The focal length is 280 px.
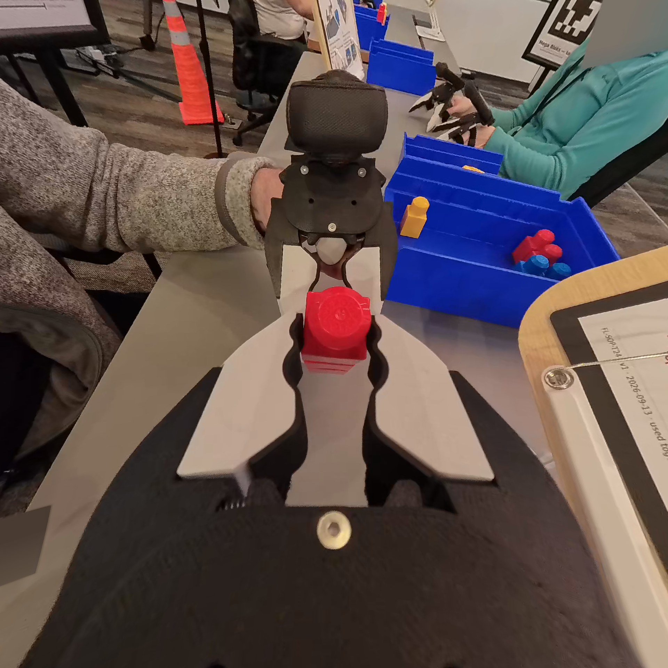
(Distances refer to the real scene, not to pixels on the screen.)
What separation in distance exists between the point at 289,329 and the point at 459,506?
8.0 cm

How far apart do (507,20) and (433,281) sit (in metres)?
5.226

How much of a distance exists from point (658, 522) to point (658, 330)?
9.0 centimetres

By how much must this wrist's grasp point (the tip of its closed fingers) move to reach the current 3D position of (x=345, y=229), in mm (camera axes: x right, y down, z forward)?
(8, -67, 57)

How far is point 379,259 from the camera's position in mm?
212

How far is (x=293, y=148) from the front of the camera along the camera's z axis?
0.776 metres

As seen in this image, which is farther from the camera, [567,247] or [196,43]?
[196,43]

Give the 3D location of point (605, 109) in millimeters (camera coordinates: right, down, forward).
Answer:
(714, -590, 737)

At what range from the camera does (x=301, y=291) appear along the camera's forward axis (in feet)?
0.694

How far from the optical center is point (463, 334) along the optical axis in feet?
1.250

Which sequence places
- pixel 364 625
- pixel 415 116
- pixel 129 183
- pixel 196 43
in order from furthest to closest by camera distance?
pixel 196 43 → pixel 415 116 → pixel 129 183 → pixel 364 625

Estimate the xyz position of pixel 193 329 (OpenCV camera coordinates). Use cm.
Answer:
(-16.3, -0.5, 32.4)

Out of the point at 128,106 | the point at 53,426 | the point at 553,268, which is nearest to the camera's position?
the point at 53,426

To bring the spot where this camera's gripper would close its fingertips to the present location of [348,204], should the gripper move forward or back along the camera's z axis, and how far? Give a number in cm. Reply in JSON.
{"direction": "forward", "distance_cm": 5.4}

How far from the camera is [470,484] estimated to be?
6.2 centimetres

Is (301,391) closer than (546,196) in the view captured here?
Yes

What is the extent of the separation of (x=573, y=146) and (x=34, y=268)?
1.183 m

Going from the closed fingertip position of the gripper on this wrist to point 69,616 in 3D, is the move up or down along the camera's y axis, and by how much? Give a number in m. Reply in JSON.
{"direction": "down", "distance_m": 0.051}

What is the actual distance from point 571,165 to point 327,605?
1.130m

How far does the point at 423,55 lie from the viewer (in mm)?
1206

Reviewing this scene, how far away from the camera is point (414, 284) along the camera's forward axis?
353 millimetres

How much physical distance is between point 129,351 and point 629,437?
1.292 ft

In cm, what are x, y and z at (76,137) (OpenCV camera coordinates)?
(-27.8, -21.2, 30.2)

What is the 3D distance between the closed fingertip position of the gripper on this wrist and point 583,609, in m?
0.119

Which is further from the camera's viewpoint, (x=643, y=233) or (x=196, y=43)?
(x=196, y=43)

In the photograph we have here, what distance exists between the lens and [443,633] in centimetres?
4.0

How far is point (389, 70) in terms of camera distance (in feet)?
3.727
